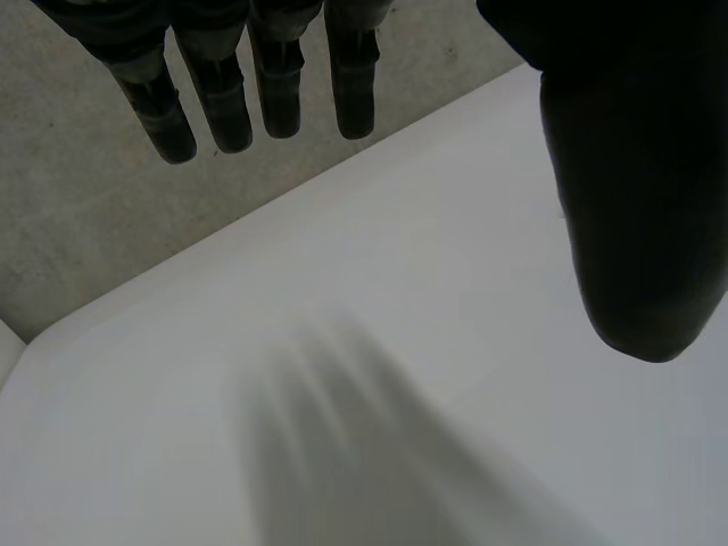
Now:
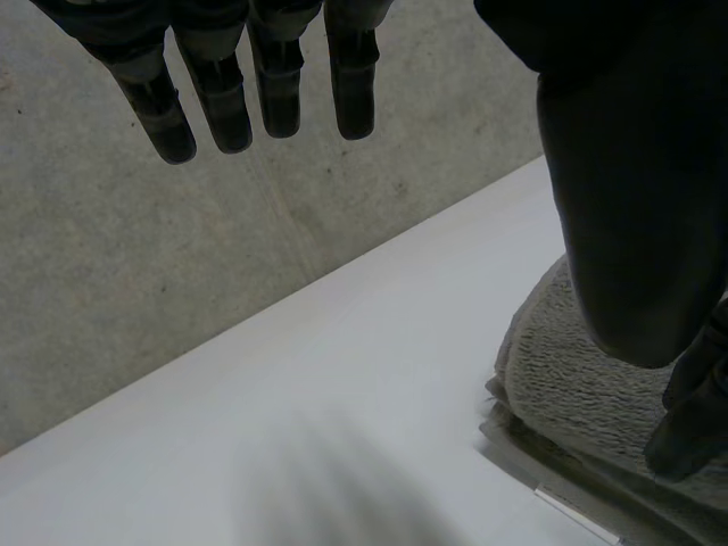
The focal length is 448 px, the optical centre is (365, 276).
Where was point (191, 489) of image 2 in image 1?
[273, 311]
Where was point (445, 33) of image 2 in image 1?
out of view
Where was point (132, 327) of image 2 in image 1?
[188, 190]
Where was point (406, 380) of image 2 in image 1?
[473, 218]
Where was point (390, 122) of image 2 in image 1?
out of view
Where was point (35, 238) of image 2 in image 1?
[89, 93]
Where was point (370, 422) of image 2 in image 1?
[441, 252]
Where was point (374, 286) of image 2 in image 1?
[428, 147]
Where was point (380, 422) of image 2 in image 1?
[452, 251]
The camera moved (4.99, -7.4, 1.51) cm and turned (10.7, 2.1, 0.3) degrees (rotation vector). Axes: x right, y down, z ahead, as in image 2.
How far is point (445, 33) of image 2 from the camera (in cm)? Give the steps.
In image 1: out of view, so can't triangulate
Depth: about 78.2 cm
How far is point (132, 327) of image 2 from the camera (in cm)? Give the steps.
In image 1: (188, 190)
Lens distortion: small
Corrected for the turn = (188, 190) rotated by (-10.7, -2.1, -0.3) degrees = (172, 275)
Disparity in y = 275 - 327 = -52 px
Pixels from centre = 275 - 276 = -1 px
Depth = (focal length * move down - pixels from centre * move ahead) / disparity = (448 * (-7.4) - (-1) * 1.51) / (-52) = (-3315.2 - (-1.51)) / (-52) = -3313.69 / (-52) = 63.7 cm
